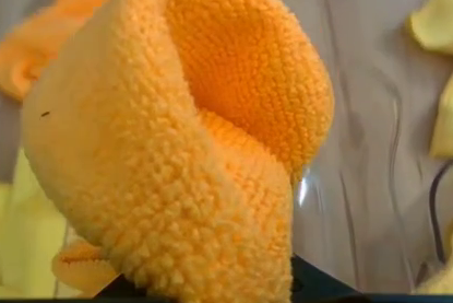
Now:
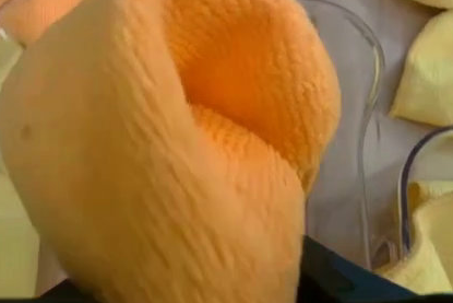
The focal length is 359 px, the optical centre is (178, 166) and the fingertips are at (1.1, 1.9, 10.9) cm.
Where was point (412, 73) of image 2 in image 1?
[446, 115]
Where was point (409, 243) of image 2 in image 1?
[445, 258]
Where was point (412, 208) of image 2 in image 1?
[448, 231]
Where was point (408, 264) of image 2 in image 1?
[445, 275]
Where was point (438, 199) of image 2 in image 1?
out of view
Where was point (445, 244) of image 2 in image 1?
out of view
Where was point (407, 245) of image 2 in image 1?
[442, 260]
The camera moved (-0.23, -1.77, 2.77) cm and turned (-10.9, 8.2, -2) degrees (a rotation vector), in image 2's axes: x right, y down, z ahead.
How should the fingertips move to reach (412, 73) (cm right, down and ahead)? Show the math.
Match in image 1: (446, 115)
Lens distortion: small
Without the rotation = (446, 115) rotated by (10.9, -8.2, 2) degrees = (385, 59)
Disparity in x = 385 - 412 = -27 px
Pixels from centre = 385 - 178 = 207 px
Depth = (focal length * move right - pixels from centre * move ahead) / disparity = (359 * (-0.23) - 207 * 2.77) / (-27) = (-82.57 - 573.39) / (-27) = -655.96 / (-27) = 24.3 cm
Right of the camera: about 16.1 cm
Down from the camera: about -6.4 cm
From the fingertips = (right, down, depth) - fingertips = (16.1, -6.4, 24.3) - (1.1, 1.9, 10.9) = (15.0, -8.3, 13.4) cm
Between the fingers? no
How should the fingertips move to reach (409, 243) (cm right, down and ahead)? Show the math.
Match in image 1: (445, 258)
Lens distortion: small
Without the rotation = (445, 258) rotated by (10.9, -8.2, 2) degrees = (364, 190)
Disparity in y = 190 - 243 = -53 px
Pixels from centre = 190 - 166 = 24 px
Depth = (focal length * move down - pixels from centre * move ahead) / disparity = (359 * (-1.77) - 24 * 2.77) / (-53) = (-635.43 - 66.48) / (-53) = -701.91 / (-53) = 13.2 cm
Right of the camera = (x - centre x) * depth / focal length = (409 - 178) * 13.2 / 359 = 8.5 cm
Down from the camera = (y - centre y) * depth / focal length = (243 - 166) * 13.2 / 359 = 2.8 cm
From the fingertips = (right, down, depth) - fingertips = (8.5, 2.8, 13.2) - (1.1, 1.9, 10.9) = (7.4, 0.9, 2.3) cm
Between the fingers? no
